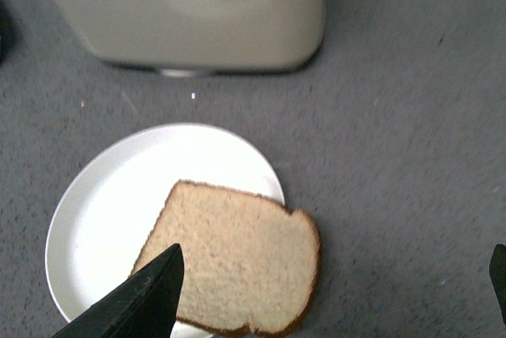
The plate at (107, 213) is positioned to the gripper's left.
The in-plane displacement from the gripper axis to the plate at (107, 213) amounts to 171 millimetres left and 117 millimetres down.
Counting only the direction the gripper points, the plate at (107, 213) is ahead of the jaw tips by 176 millimetres.
